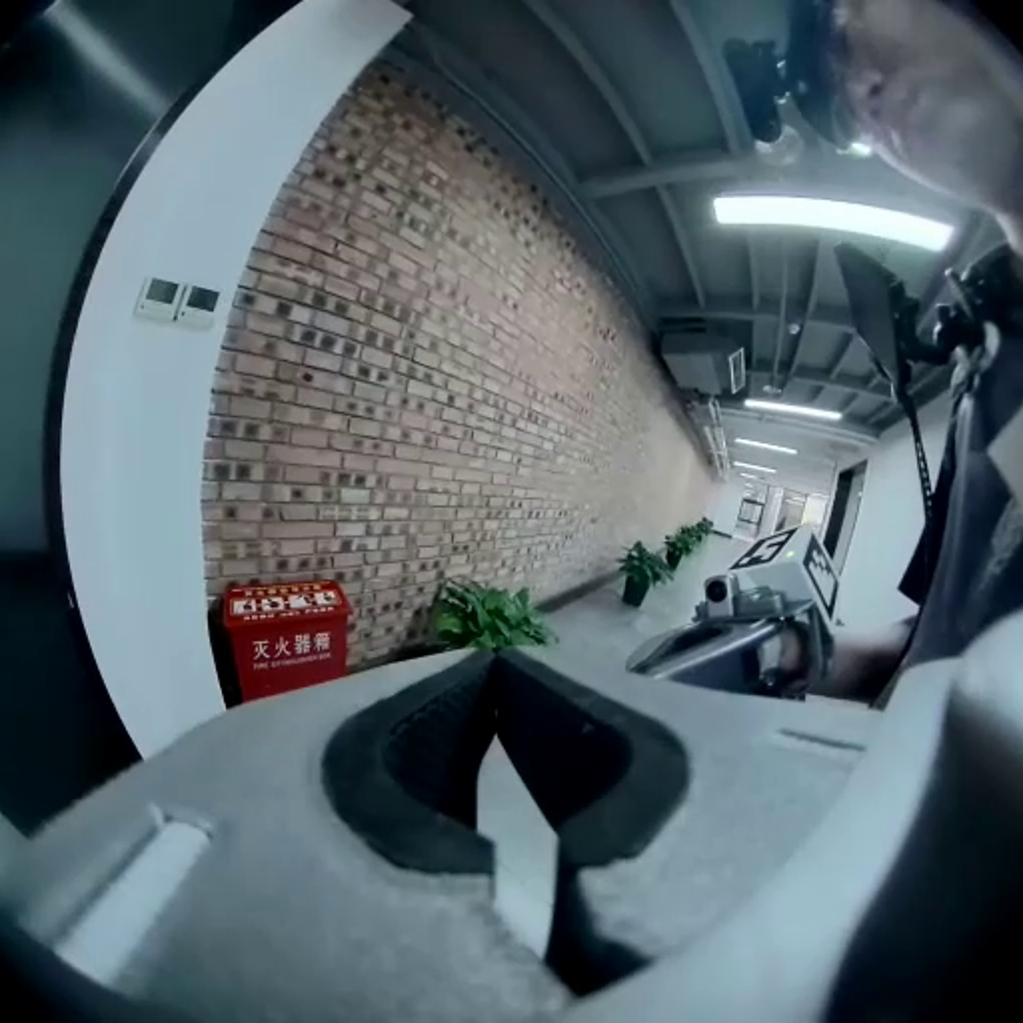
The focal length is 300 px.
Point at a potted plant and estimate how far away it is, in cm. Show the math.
Position in the image: (472, 616)
Edges: (434, 615), (542, 615)
Span in pixels = 542 - 434 = 108 px
Physical span ≈ 46.3 cm
Depth = focal length · physical span / span in pixels = 300 · 46.3 / 108 = 128.6 cm
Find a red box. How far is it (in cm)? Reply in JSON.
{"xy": [286, 630], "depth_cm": 71.4}
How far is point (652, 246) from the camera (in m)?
1.742
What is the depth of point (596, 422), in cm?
219.1
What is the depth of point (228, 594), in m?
0.697
